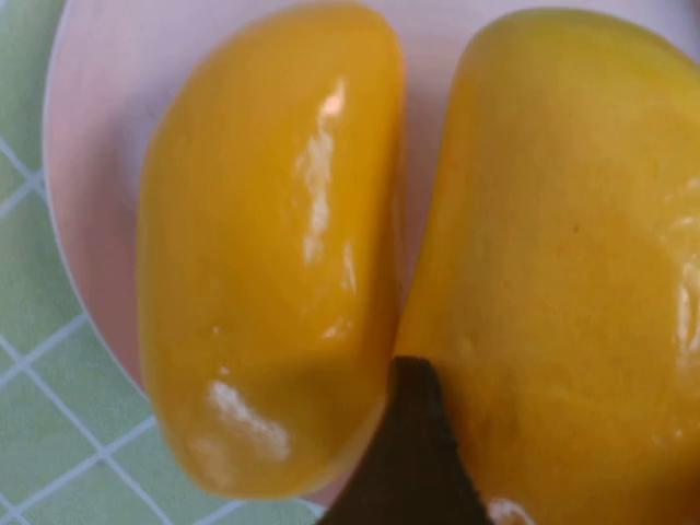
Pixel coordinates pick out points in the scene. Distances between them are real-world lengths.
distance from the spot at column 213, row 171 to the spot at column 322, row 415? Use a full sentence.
The actual distance between the spot at column 213, row 171 and the spot at column 322, row 415 is close to 2.2 in.
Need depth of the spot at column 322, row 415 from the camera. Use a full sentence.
Relative to the camera, the spot at column 322, row 415 sits at a depth of 5.5 in.
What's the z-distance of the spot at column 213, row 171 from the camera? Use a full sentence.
From where the picture was taken, the spot at column 213, row 171 is about 5.0 in away.
